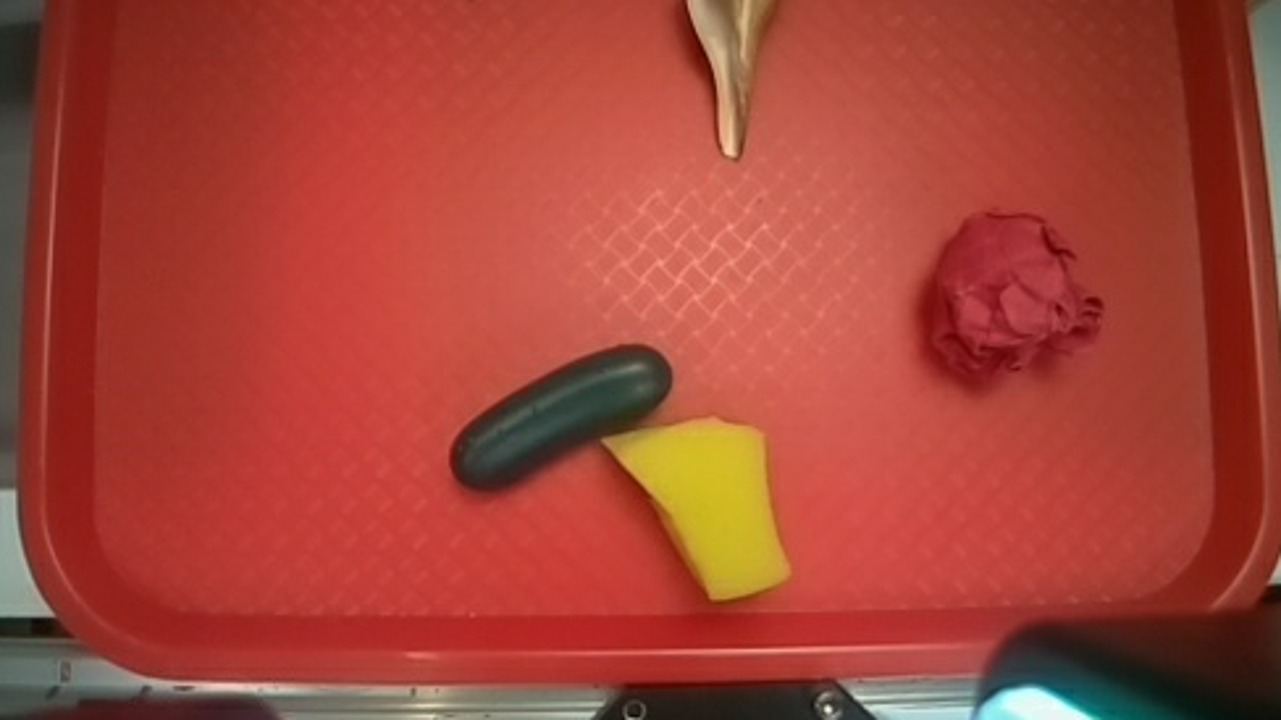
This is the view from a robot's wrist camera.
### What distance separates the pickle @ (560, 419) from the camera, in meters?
About 0.255 m.

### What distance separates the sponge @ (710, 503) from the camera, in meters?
About 0.244 m.

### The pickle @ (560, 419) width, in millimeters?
About 23 mm.

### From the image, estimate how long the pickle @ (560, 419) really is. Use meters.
About 0.071 m.

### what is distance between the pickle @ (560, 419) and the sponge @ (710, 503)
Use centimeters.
About 5.0 cm.

